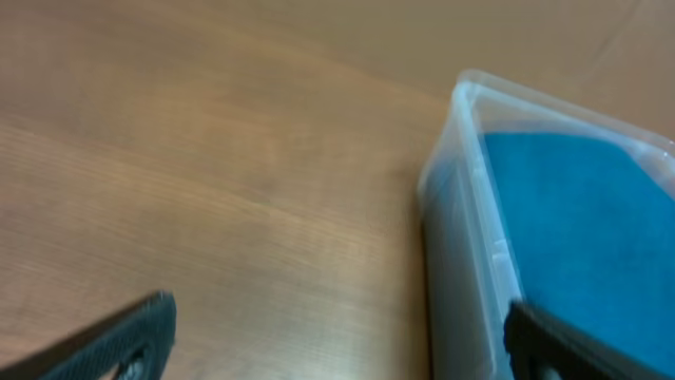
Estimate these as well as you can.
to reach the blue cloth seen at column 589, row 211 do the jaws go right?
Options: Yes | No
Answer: Yes
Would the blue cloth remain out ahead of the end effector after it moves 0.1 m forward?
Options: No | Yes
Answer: Yes
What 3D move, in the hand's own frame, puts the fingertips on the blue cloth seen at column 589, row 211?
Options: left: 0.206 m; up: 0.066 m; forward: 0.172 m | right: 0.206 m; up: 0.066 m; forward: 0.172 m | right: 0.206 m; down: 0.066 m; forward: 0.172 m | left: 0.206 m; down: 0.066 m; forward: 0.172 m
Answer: right: 0.206 m; down: 0.066 m; forward: 0.172 m
